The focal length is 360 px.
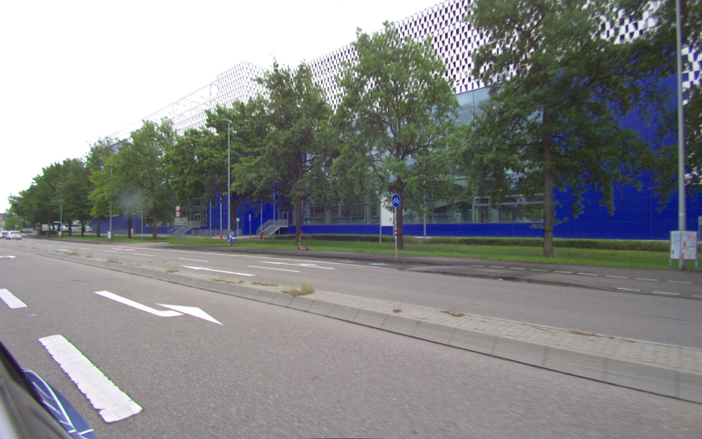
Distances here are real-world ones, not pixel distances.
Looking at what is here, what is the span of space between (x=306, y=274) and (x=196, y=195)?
3032cm

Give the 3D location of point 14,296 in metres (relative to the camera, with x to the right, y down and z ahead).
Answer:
(-7.37, 1.68, 8.12)

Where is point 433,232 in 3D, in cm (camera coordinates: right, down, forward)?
(1087, 165, 4526)

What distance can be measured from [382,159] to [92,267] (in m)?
14.2

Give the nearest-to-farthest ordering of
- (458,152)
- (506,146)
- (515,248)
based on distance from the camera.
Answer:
(506,146)
(458,152)
(515,248)

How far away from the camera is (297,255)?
21078 millimetres

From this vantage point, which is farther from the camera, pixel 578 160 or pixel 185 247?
pixel 185 247

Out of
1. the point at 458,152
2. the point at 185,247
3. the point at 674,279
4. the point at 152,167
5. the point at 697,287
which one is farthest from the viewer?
the point at 152,167

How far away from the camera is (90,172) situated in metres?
63.6

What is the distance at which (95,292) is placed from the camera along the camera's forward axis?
830 centimetres

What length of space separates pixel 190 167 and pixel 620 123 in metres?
30.7

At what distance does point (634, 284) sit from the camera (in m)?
9.66

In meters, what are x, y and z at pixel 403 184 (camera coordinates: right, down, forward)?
(3.71, -2.07, 23.24)

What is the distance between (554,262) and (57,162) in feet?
310

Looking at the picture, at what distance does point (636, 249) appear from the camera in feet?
70.0

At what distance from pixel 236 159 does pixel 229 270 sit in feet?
76.8

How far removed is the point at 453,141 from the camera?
2025cm

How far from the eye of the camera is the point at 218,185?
37.4 m

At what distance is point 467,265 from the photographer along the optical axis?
14.5 metres

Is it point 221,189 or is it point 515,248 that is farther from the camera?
point 221,189

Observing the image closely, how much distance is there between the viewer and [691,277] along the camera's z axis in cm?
1045

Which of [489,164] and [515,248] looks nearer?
[489,164]

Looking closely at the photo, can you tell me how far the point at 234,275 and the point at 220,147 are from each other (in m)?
27.6
